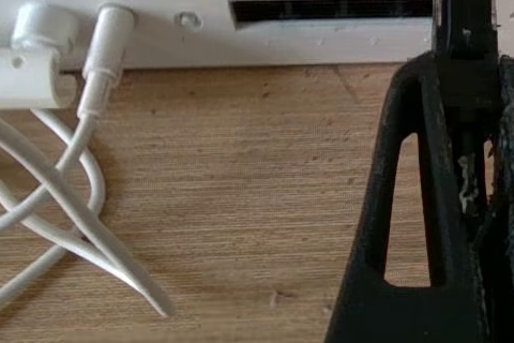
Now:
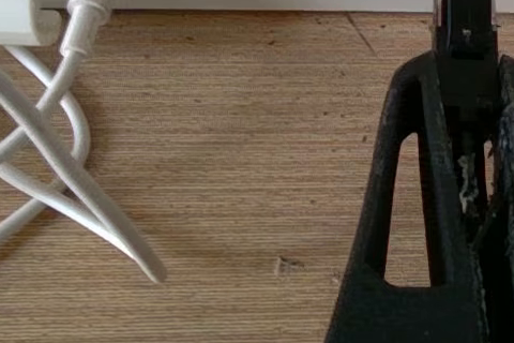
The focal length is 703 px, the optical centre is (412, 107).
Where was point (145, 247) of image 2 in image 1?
[154, 284]
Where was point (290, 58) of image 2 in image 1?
[283, 109]
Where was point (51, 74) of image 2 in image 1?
[71, 133]
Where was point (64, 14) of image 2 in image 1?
[80, 79]
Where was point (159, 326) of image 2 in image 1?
out of view
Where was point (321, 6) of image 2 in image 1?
[310, 61]
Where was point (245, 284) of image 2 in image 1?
[245, 316]
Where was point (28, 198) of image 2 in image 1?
[51, 244]
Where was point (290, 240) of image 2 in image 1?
[285, 275]
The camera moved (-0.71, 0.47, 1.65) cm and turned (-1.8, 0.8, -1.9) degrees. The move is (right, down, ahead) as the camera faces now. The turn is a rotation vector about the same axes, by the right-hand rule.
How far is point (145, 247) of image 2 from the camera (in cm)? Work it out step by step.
Same point in image 1: (154, 284)
Lens distortion: small
With the camera's turn undone = (154, 284) rotated by (1.8, -0.8, 1.9) degrees = (139, 253)
Shift in x = 139 - 145 = -6 px, too small to triangulate
Depth by eye ≈ 11.3 cm
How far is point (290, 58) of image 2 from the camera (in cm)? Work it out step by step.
Same point in image 1: (283, 109)
Lens distortion: small
With the camera's turn undone = (283, 109) rotated by (1.8, -0.8, 1.9) degrees = (273, 82)
Shift in y = 82 - 58 = 24 px
Pixels from centre = 82 - 107 = -25 px
Depth = (focal length · move down - pixels from centre · move ahead) / shift = (703 · 0.47 - (-25) · 1.65) / 24 = (330.41 - (-41.25)) / 24 = 371.66 / 24 = 15.5 cm
